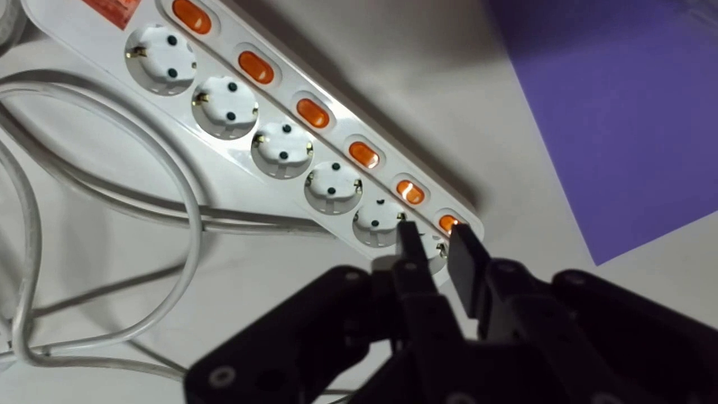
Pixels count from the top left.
<question>Estimate the distance between the camera and the power strip near (269, 113). Use meters. Reply in plain English.</question>
<answer>Close to 0.252 m.</answer>
<question>Give me the difference in range between the spot at (293, 86) and the spot at (394, 284), the first being farther. Use meters. Reply in plain English.</question>
<answer>Something like 0.127 m.</answer>
<question>Say how much deeper the spot at (233, 122) sits than the spot at (697, 355). Use meters. Reply in plain English.</question>
<answer>Looks like 0.176 m.</answer>
<question>Estimate how far from the lens the spot at (389, 226) is. Use meters. Reply in plain English.</question>
<answer>Approximately 0.308 m.</answer>
<question>At what distance from the camera does the spot at (357, 82) appear? Use meters. Reply in plain English.</question>
<answer>I'd say 0.282 m.</answer>
<question>What distance separates the spot at (628, 161) from the camera? Use meters. Reply in plain English.</question>
<answer>About 0.319 m from the camera.</answer>
